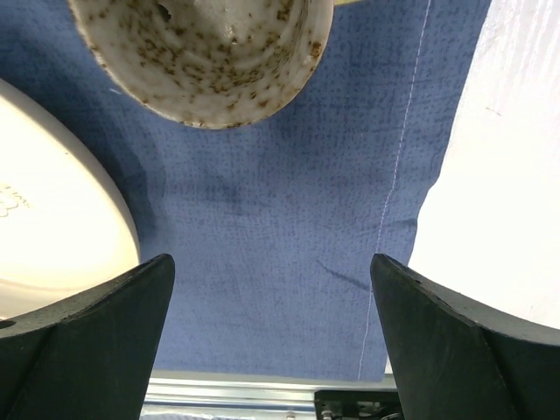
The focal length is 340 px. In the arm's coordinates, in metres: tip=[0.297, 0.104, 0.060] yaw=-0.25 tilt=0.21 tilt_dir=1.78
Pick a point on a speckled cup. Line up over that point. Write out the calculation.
Speckled cup: pixel (206, 63)
Going straight down, the gripper lands at: (278, 206)
Error right in the image ≈ -0.029 m
Error up in the image ≈ 0.070 m
Image right, in the arm's axes = (cos(yaw), sin(yaw)) = (cos(-0.25), sin(-0.25)) = (0.969, -0.247)
Image up, in the arm's axes = (-sin(yaw), cos(yaw)) = (0.247, 0.969)
Move = error right * image right + error up * image up = -0.029 * (0.969, -0.247) + 0.070 * (0.247, 0.969) = (-0.011, 0.075) m
Target = tip + move = (0.297, 0.104) + (-0.011, 0.075) = (0.286, 0.179) m
Length of the move = sqrt((-0.011)^2 + 0.075^2) = 0.076 m
Lined up before the move (within 0.02 m)? 0.076 >= 0.02, so no
